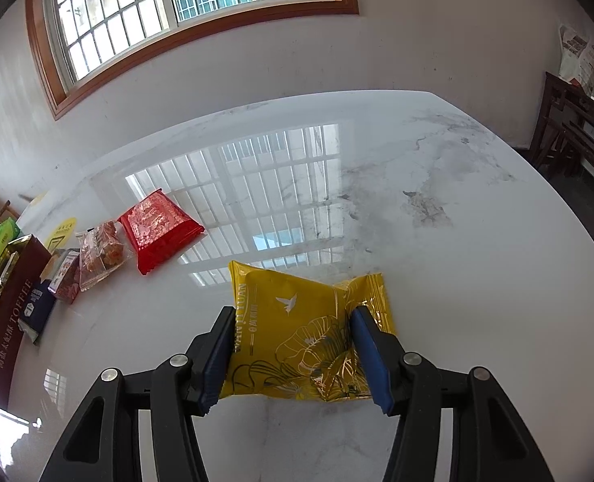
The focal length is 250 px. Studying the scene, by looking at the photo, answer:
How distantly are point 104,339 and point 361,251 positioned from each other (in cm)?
19.9

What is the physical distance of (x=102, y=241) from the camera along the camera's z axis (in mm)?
174

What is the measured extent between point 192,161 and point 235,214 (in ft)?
0.51

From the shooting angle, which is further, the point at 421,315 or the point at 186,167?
the point at 186,167

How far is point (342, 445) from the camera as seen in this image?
84 mm

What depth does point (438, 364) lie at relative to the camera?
0.334 feet

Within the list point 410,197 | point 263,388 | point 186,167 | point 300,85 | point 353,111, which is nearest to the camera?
point 263,388

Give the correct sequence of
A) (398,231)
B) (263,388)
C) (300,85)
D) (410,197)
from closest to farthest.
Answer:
(263,388), (398,231), (410,197), (300,85)

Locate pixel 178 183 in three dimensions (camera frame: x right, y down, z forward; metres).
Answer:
(-0.138, -0.068, 0.262)

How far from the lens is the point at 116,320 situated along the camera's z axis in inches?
5.71

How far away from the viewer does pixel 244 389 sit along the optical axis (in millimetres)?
91

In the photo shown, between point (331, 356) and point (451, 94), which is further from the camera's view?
point (451, 94)

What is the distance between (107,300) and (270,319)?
0.16 metres

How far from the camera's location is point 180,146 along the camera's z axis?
13.78 inches

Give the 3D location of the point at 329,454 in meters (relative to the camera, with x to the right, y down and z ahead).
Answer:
(0.015, 0.097, 0.082)

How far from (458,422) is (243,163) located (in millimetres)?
282

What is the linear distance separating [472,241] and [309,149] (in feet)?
0.63

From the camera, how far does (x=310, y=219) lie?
0.19 m

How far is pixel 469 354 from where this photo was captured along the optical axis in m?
0.10

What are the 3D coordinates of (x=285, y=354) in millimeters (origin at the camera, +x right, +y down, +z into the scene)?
(-5, 47, 97)

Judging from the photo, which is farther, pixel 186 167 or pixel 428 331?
pixel 186 167

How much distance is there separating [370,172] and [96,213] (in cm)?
35.6

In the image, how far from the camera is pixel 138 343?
13.1 centimetres
